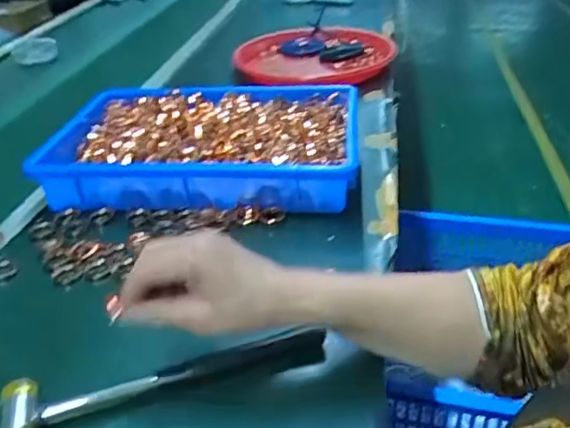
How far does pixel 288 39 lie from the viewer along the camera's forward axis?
110.5cm

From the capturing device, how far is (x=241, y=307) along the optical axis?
0.38 metres

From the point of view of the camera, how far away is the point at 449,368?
42.0 cm

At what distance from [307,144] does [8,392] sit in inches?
16.49

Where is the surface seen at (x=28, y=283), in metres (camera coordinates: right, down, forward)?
(-0.242, 0.065, 0.518)

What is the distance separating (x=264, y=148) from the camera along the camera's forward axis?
675mm

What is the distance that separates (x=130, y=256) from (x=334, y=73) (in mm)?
541

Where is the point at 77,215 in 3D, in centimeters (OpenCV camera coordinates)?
(-22.5, 0.1, 59.6)

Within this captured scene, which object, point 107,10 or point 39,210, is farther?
point 107,10

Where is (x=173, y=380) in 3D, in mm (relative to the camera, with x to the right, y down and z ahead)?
(-83, 124, 408)

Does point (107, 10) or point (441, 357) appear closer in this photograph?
point (441, 357)

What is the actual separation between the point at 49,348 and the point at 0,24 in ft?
3.18

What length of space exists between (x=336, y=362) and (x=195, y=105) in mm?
410

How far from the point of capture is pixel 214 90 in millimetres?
745

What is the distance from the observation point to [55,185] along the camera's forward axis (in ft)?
1.95

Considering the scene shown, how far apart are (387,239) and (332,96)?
28.1 centimetres

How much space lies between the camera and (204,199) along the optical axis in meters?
0.59

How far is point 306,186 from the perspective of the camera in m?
0.57

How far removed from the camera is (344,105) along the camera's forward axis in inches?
29.62

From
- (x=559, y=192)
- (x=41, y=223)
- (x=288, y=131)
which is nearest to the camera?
(x=41, y=223)

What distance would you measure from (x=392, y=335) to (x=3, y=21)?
111.8cm

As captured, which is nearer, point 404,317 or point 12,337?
point 404,317

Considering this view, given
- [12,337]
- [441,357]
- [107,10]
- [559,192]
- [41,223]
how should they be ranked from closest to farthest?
[441,357], [12,337], [41,223], [107,10], [559,192]
